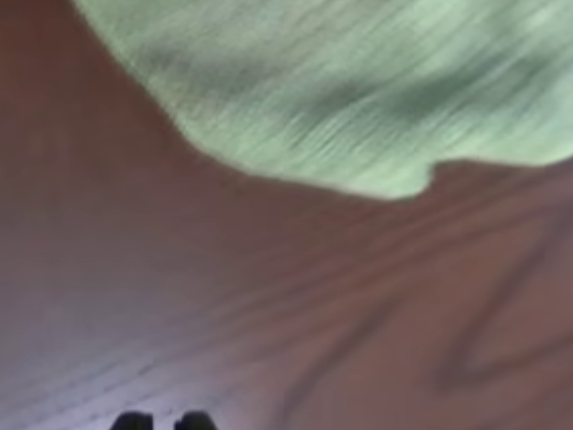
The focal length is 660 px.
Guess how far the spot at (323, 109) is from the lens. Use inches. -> approximately 10.5 inches
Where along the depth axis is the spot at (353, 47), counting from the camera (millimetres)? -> approximately 286 millimetres
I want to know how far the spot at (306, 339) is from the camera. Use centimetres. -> approximately 29.7 centimetres
